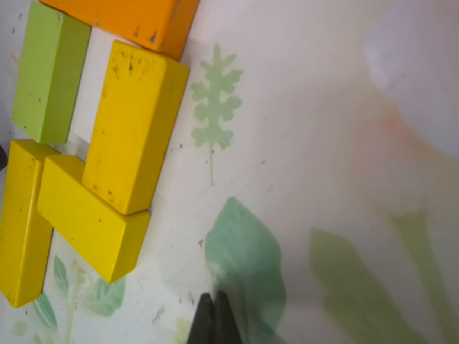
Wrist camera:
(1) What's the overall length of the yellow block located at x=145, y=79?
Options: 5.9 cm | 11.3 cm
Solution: 5.9 cm
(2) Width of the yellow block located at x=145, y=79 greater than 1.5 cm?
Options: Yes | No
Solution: Yes
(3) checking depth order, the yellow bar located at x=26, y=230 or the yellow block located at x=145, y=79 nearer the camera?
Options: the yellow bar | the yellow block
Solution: the yellow block
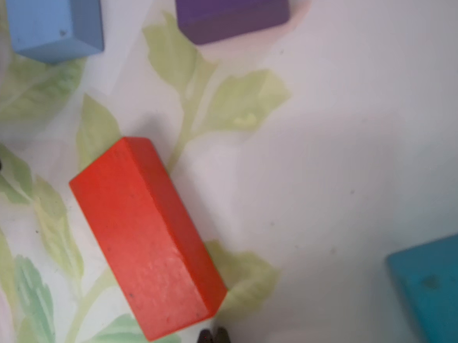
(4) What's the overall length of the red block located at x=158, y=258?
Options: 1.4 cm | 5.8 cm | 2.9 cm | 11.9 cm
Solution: 5.8 cm
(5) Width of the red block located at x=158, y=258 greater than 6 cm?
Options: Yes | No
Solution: No
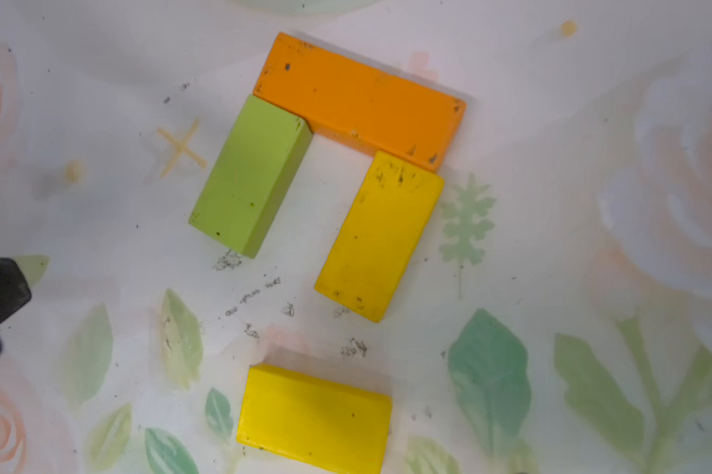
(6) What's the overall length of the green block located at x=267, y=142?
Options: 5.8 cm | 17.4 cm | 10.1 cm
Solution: 5.8 cm
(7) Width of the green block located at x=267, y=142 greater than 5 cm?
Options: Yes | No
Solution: No
